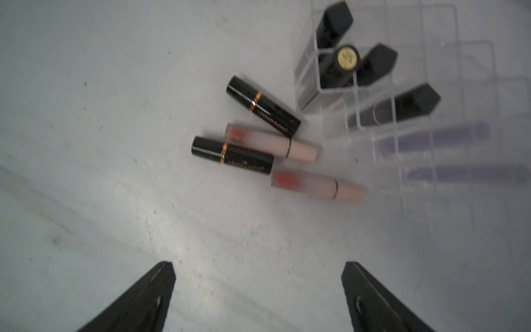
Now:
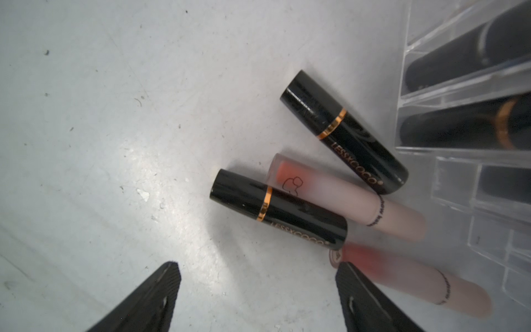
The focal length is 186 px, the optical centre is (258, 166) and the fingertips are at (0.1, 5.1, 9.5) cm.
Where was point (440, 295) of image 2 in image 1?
[333, 190]
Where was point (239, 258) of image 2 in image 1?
[215, 195]
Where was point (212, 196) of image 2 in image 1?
[192, 152]
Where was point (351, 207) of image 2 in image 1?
[272, 146]
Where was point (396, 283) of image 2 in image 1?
[307, 190]
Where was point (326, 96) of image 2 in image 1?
[250, 87]
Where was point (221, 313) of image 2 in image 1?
[207, 236]
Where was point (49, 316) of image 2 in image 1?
[86, 259]
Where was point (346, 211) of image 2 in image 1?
[271, 149]
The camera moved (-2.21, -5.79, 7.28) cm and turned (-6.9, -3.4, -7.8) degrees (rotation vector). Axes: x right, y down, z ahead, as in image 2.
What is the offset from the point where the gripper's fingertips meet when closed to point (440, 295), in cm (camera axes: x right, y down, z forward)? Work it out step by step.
Same point in image 1: (333, 190)
Lens distortion: small
Corrected for the turn = (333, 190) rotated by (6.9, 3.4, 7.8) degrees = (343, 179)
Disparity in y = 179 − 295 = -116 px
Pixels from centre = 179 − 166 = 13 px
Depth = (focal length × move down − pixels from centre × move ahead) / disparity = (186 × (-5.79) − 13 × 7.28) / (-116) = (-1076.94 − 94.64) / (-116) = -1171.58 / (-116) = 10.1 cm
Right of the camera ≈ 10.0 cm
Down from the camera ≈ 6.6 cm
Offset = (right, down, depth) − fingertips = (10.0, 6.6, 10.1) − (0.1, 5.1, 9.5) = (9.9, 1.5, 0.6) cm
Between the fingers? no
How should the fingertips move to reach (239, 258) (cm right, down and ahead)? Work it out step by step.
Same point in image 1: (215, 195)
Lens distortion: small
Corrected for the turn = (215, 195) rotated by (6.9, 3.4, 7.8) degrees = (225, 167)
Disparity in y = 167 − 258 = -91 px
Pixels from centre = 167 − 166 = 1 px
Depth = (focal length × move down − pixels from centre × move ahead) / disparity = (186 × (-5.79) − 1 × 7.28) / (-91) = (-1076.94 − 7.28) / (-91) = -1084.22 / (-91) = 11.9 cm
Right of the camera ≈ -1.2 cm
Down from the camera ≈ 5.6 cm
Offset = (right, down, depth) − fingertips = (-1.2, 5.6, 11.9) − (0.1, 5.1, 9.5) = (-1.3, 0.5, 2.4) cm
Between the fingers? no
